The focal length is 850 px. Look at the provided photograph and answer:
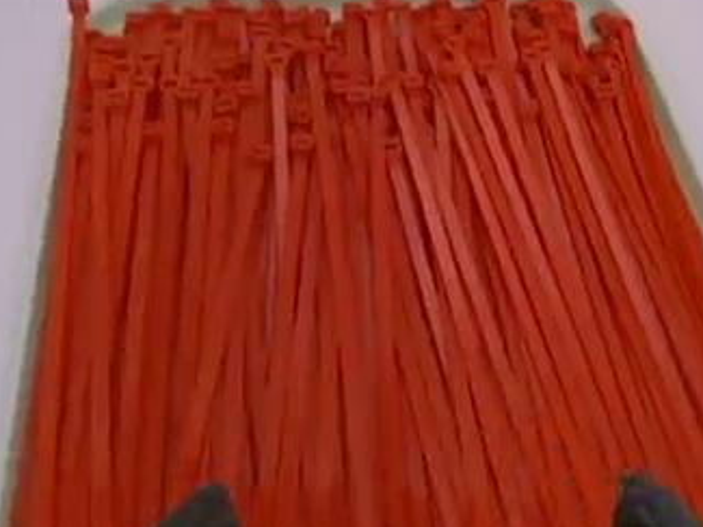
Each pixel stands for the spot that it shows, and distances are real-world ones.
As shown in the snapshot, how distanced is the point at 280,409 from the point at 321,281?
5.1 centimetres

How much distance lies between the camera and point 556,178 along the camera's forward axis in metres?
0.341

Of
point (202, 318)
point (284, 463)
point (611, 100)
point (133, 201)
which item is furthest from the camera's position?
point (611, 100)

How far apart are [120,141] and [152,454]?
0.440 ft

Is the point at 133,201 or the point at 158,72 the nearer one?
the point at 133,201

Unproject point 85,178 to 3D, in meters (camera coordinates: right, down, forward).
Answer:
(-0.104, -0.034, 0.340)

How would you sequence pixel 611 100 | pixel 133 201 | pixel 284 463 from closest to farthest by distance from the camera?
pixel 284 463, pixel 133 201, pixel 611 100

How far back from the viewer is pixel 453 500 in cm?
26.7

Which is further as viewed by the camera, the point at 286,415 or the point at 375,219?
the point at 375,219

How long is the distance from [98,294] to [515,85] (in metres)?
0.194

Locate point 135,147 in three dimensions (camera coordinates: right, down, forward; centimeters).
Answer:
(-8.6, -4.7, 34.4)

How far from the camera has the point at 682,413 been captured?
283mm

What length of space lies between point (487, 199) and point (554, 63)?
0.091 m

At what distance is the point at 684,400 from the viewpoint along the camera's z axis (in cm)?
28.6

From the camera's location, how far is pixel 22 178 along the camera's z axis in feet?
1.144

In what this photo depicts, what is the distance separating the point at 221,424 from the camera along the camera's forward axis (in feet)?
0.927

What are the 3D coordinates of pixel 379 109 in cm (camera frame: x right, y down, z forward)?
(1.2, -6.6, 35.7)

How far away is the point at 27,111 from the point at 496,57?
206mm

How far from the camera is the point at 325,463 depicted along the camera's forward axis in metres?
0.274

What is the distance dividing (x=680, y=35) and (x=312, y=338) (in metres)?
0.256

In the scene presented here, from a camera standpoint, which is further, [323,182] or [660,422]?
[323,182]

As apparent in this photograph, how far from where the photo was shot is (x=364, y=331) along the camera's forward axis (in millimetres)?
299

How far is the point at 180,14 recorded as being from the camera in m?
0.400
